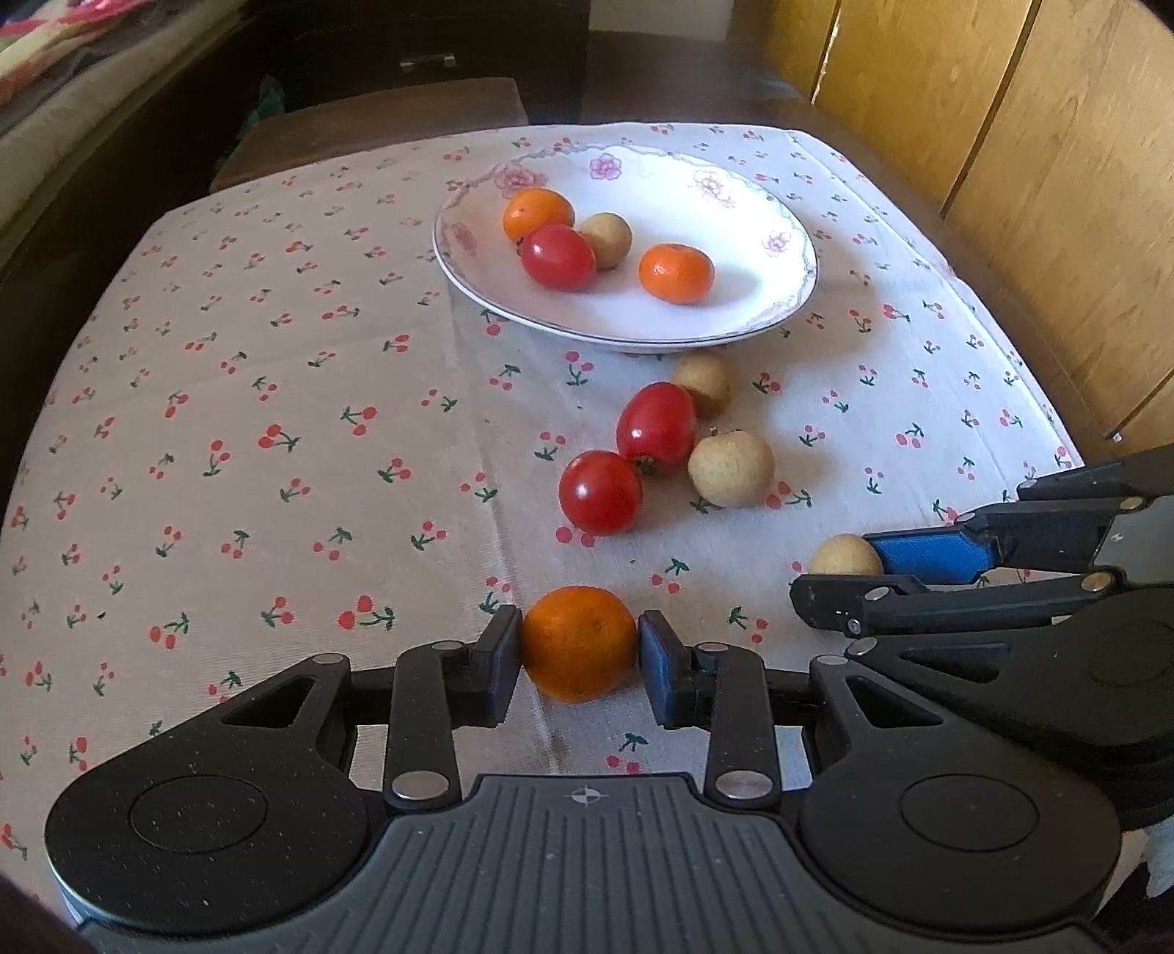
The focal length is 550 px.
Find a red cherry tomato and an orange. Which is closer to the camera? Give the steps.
Red cherry tomato: at (601, 494), depth ≈ 17.8 cm
Orange: at (577, 634), depth ≈ 14.0 cm
Depths: 14.0 < 17.8
Answer: orange
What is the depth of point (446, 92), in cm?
41.4
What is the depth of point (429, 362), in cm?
23.1
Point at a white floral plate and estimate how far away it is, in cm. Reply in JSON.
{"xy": [674, 197], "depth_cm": 29.2}
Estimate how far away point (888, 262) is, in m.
0.296
